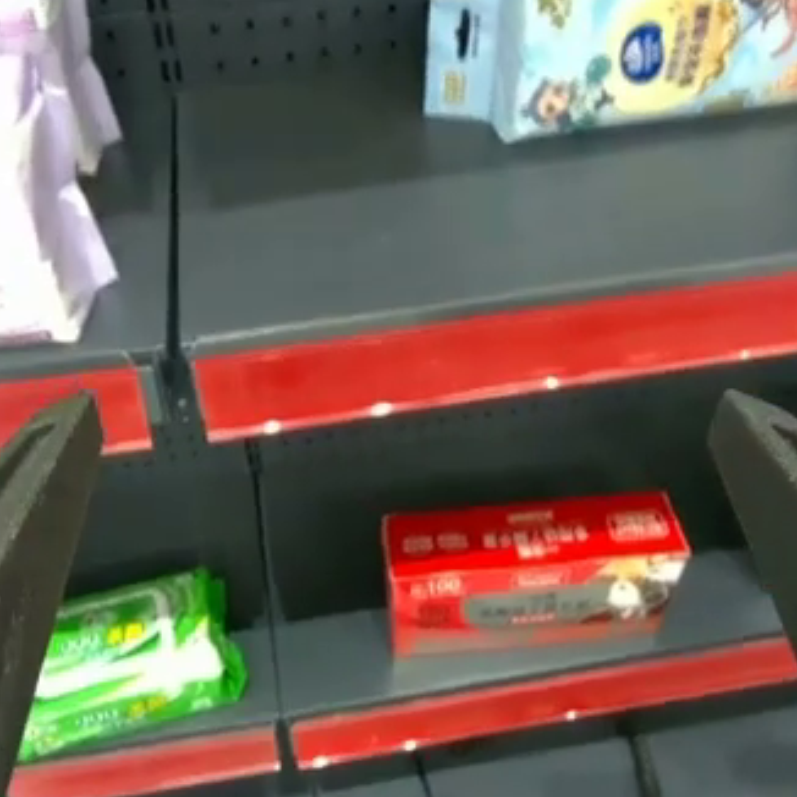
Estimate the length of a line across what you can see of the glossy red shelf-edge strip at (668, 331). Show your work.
Real span ≈ 4.0 cm
Opposite edges: (663, 293), (674, 370)
Apparent span = √((674 - 663)² + (370 - 293)²) = 78 px
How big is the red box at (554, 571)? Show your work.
Real span ≈ 24.0 cm
Opposite edges: (388, 586), (686, 560)
Apparent span = √((686 - 388)² + (586 - 560)²) = 299 px
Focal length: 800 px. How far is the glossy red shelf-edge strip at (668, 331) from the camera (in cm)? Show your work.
Distance from the camera = focal length × real span / apparent span = 800 × 4.0 / 78 = 41.0 cm
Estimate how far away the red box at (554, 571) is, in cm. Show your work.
Distance from the camera = focal length × real span / apparent span = 800 × 24.0 / 299 = 64.2 cm
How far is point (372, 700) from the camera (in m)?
0.69
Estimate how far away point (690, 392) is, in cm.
90.7
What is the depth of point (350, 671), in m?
0.72
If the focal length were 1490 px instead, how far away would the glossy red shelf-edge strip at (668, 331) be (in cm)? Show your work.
Distance from the camera = focal length × real span / apparent span = 1490 × 4.0 / 78 = 76.4 cm
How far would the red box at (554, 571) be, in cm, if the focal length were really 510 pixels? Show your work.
Distance from the camera = focal length × real span / apparent span = 510 × 24.0 / 299 = 40.9 cm
